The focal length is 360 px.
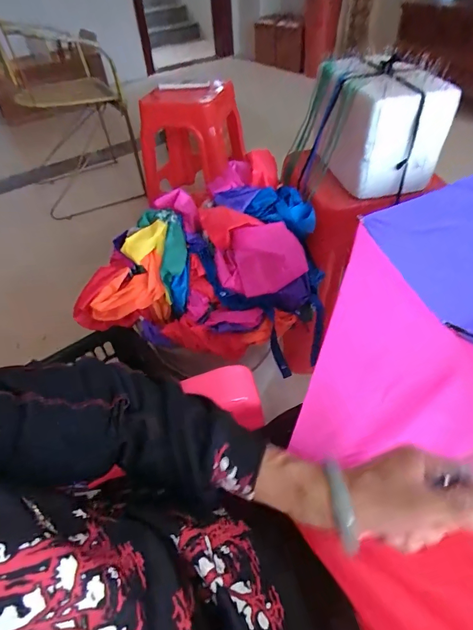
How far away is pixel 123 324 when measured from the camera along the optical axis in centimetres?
75.4

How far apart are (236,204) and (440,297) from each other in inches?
15.56

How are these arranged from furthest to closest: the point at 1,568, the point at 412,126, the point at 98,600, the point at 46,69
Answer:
the point at 46,69, the point at 412,126, the point at 98,600, the point at 1,568

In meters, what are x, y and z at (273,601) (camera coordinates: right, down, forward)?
(0.027, 0.206, 0.261)

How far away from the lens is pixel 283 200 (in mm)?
703

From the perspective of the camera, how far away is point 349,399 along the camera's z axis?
15.94 inches

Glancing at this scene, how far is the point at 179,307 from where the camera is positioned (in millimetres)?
745

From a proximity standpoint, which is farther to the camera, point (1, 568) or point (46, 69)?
point (46, 69)

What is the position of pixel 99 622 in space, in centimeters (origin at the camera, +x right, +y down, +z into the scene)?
(-6.9, 15.6, 18.4)

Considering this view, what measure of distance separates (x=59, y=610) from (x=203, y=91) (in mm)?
1565

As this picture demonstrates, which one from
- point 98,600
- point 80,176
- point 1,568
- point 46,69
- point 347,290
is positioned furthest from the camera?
point 46,69

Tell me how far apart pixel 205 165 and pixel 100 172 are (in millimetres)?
554

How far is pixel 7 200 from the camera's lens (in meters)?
1.541

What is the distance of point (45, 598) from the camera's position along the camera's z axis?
0.571ft

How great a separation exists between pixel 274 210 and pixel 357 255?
0.268 meters

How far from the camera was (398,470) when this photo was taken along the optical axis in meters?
0.282

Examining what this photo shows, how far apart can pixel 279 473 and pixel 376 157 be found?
586 mm

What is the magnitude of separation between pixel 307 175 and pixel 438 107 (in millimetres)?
267

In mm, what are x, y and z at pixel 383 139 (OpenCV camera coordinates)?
(256, -306, 633)

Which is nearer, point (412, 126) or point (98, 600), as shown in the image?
point (98, 600)

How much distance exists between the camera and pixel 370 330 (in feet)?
1.488

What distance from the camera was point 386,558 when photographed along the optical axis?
1.040 feet

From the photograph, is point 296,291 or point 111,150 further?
point 111,150
